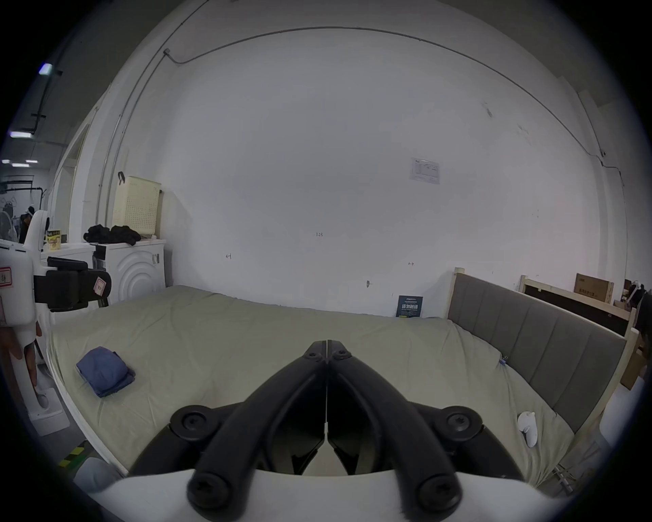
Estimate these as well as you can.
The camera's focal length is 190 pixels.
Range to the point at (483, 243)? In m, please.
About 1.118 m from the camera.
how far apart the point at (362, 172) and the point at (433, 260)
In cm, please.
74.4 cm or so.
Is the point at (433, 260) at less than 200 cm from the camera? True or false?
True
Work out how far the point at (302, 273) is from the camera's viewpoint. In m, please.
Maybe 1.238 m.
